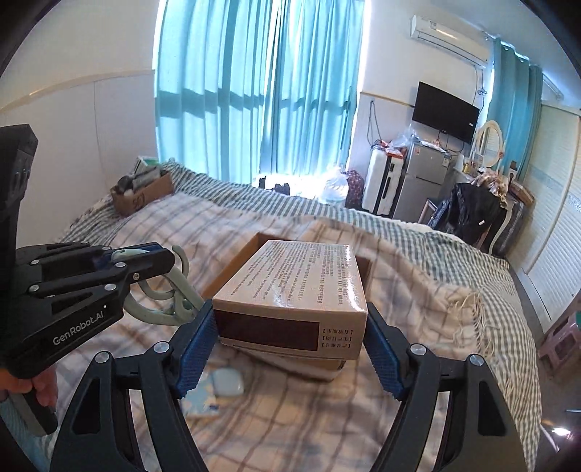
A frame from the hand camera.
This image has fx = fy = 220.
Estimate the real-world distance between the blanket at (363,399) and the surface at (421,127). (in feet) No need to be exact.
Best guess: 8 ft.
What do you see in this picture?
I see a bedroom where a box with a striped top is held just in front of me, over a bed with a ruffled cover.
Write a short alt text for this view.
A striped-top box held up close above a bed in a bright room with turquoise curtains.
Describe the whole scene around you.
I'm looking over a large bed with a ruffled, pale pinkish cover, and a box with a striped top and dark brown side is close in front of me between black gripper parts. Another black device reaches in from the left, with part of a hand visible below it. Behind the bed are turquoise curtains, a dark screen, a white air conditioner high on the wall and an oval mirror.
